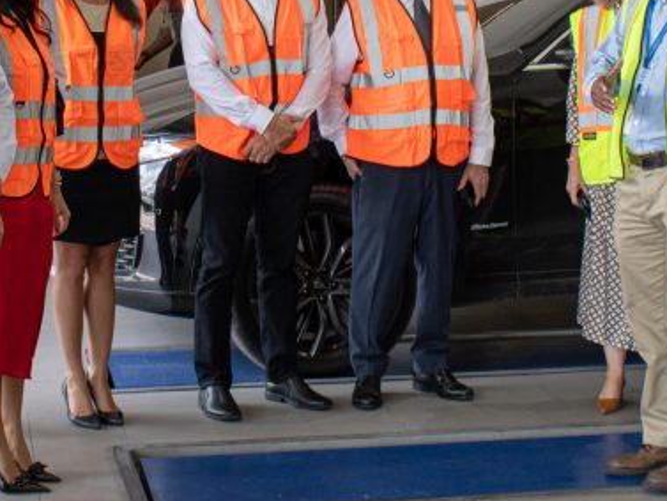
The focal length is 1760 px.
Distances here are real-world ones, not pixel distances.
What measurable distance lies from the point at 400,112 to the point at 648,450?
4.77 ft

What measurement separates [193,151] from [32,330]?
1.46 m

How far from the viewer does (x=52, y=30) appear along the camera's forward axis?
567 centimetres

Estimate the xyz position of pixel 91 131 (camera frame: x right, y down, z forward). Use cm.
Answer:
(-78, -38, 568)

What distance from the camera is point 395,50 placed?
614cm

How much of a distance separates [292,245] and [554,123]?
1.15 metres

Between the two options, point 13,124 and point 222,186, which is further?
point 222,186

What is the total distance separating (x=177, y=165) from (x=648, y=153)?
1.96 metres

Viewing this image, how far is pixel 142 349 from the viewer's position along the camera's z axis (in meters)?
7.40

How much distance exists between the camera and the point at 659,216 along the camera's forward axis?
5345mm

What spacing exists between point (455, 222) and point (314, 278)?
0.66m

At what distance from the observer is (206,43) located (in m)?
6.00

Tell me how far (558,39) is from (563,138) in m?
0.38

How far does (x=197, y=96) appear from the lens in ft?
19.7

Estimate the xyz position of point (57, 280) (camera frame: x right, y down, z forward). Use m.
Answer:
(-0.92, 0.10, 5.90)

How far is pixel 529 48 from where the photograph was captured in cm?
668

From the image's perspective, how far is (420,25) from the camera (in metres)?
6.15

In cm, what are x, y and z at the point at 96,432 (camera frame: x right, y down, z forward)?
(-81, 62, 604)

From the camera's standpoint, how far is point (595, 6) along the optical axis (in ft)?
19.9

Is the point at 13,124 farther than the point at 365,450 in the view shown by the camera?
No
